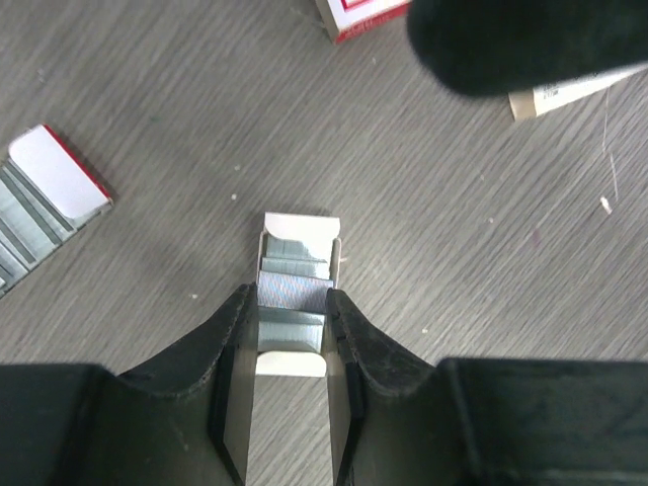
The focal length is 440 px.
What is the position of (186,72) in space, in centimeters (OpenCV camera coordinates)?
(-5.3, -6.6, 16.7)

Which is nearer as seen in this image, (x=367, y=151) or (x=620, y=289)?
(x=367, y=151)

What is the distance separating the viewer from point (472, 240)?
0.194m

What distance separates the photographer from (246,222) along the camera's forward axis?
0.178 meters

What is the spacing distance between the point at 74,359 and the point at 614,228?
0.796 feet

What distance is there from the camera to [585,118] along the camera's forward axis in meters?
0.195

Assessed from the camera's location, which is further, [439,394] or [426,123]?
[426,123]

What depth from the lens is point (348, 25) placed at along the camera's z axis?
0.160 meters

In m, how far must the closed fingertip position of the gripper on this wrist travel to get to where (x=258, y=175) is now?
0.056

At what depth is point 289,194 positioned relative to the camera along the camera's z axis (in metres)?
0.179

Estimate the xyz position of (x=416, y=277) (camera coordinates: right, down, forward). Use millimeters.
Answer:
(40, 15, 193)

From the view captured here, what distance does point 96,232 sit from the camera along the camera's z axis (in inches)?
6.67

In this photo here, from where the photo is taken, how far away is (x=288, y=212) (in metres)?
0.180

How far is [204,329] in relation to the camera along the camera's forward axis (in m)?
0.102

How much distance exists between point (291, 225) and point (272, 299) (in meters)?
0.030

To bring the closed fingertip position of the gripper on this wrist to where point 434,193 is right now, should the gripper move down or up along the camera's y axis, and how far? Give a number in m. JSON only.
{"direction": "up", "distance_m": 0.040}

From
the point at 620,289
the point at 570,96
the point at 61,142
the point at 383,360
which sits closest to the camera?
the point at 383,360

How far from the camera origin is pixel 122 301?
17.5 centimetres

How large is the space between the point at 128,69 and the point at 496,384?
0.175 m

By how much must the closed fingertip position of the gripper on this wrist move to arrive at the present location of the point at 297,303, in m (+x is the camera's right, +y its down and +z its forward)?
(0.002, 0.002, 0.005)

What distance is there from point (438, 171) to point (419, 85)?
36mm

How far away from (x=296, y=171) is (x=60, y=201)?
88 millimetres

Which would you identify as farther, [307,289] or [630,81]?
[630,81]

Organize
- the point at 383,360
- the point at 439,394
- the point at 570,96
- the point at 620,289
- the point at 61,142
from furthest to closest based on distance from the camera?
the point at 620,289 > the point at 570,96 > the point at 61,142 > the point at 383,360 > the point at 439,394

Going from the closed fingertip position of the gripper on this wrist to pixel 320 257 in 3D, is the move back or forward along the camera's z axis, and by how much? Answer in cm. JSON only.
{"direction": "forward", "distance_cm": 2.2}

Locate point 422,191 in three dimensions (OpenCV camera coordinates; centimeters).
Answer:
(4.1, -2.2, 18.8)

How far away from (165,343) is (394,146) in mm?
126
